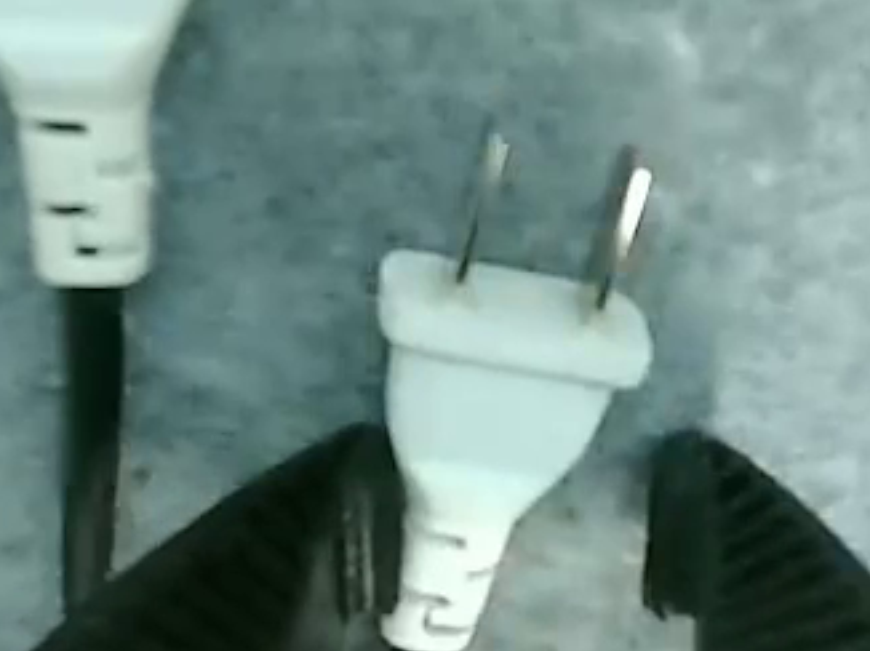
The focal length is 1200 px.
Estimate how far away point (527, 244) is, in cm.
11.8
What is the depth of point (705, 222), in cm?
11.7
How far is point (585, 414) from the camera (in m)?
0.119
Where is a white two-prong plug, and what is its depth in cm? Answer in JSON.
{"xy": [505, 369], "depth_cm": 11.7}
